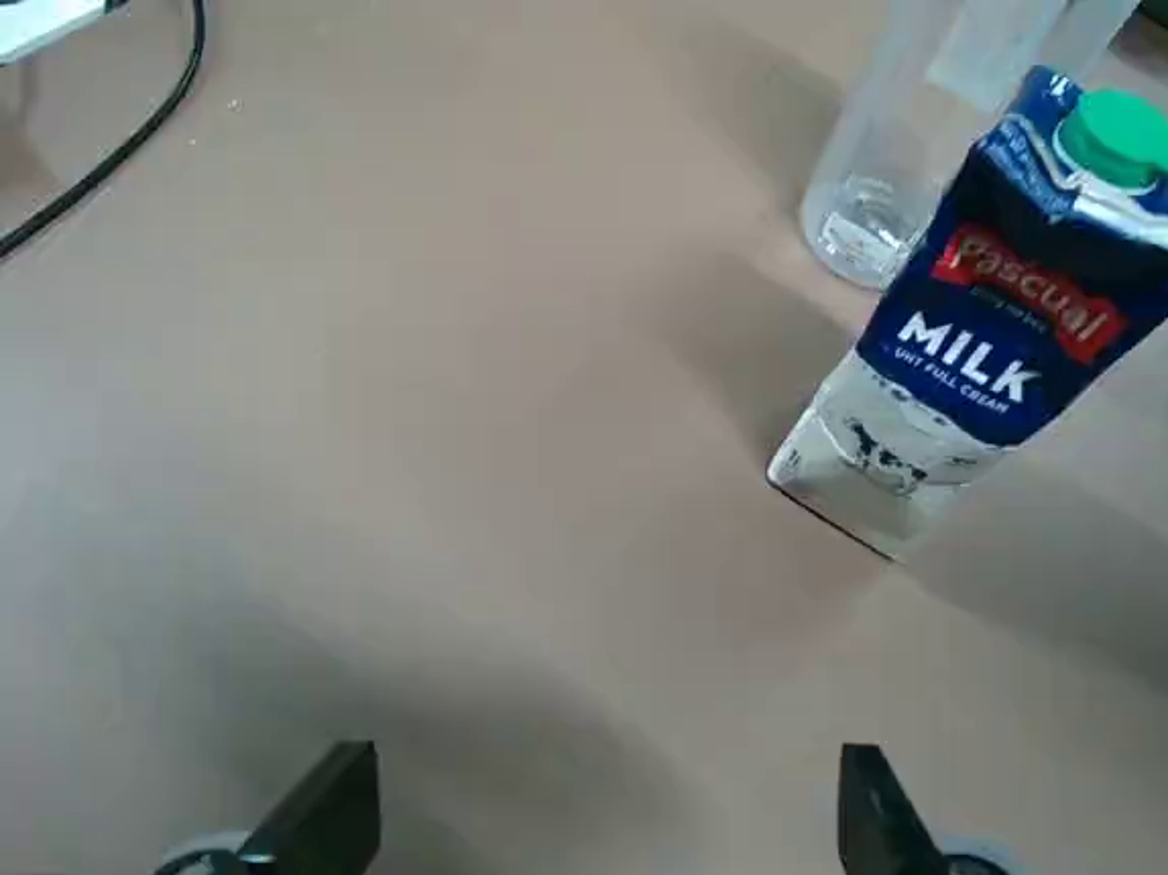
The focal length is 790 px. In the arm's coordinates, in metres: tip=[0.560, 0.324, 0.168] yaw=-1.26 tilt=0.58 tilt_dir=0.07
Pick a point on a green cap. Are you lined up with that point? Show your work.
Green cap: pixel (1120, 137)
Spot straight below the gripper: (572, 810)
Error right in the picture ≈ 0.137 m
Error up in the picture ≈ 0.167 m
Picture right, in the arm's axes = (cos(yaw), sin(yaw)) = (cos(-1.26), sin(-1.26)) = (0.306, -0.952)
Picture up, in the arm's axes = (-sin(yaw), cos(yaw)) = (0.952, 0.306)
Move = error right × picture right + error up × picture up = 0.137 × (0.306, -0.952) + 0.167 × (0.952, 0.306) = (0.201, -0.079) m
Target = tip + move = (0.560, 0.324) + (0.201, -0.079) = (0.761, 0.245) m
Distance to move = √(0.201² + (-0.079)²) = 0.216 m
Lined up (within 0.02 m)? 0.216 ≥ 0.02, so no
